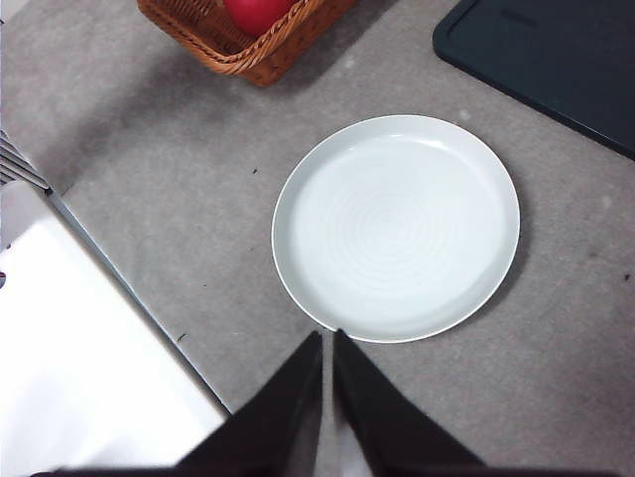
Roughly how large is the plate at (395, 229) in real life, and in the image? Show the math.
True span: about 18.4 cm
Edges: (272, 229), (519, 229)
Apparent span = 519 - 272 = 247 px
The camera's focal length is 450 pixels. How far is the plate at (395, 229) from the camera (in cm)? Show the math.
Distance from the camera = focal length * true span / apparent span = 450 * 18.4 / 247 = 33.5 cm
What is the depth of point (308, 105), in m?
0.423
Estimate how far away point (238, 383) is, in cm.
34.2
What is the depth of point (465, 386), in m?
0.298
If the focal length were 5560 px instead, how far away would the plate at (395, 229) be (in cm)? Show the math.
Distance from the camera = focal length * true span / apparent span = 5560 * 18.4 / 247 = 414.2 cm
